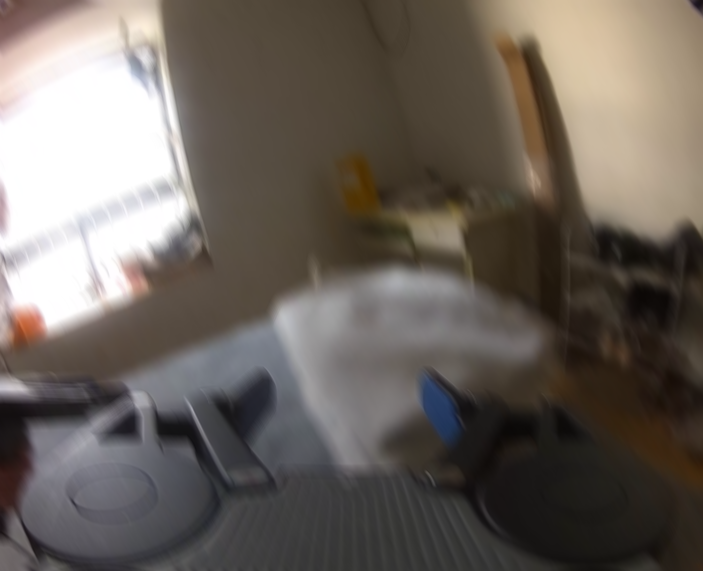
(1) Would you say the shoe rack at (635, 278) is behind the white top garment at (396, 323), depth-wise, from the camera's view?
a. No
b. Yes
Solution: b.
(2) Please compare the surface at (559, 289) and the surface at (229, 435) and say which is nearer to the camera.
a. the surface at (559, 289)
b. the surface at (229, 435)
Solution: b.
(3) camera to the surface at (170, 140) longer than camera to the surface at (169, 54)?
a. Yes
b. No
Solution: a.
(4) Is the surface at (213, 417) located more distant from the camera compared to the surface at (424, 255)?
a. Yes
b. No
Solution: b.
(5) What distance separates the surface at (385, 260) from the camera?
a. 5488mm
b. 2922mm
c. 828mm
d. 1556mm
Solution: d.
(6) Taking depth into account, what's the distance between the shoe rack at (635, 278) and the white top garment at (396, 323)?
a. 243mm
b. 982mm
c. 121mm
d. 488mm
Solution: b.
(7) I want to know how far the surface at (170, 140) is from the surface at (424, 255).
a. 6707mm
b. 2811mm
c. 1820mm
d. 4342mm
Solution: c.
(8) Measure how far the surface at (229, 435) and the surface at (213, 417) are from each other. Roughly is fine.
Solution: 9mm.
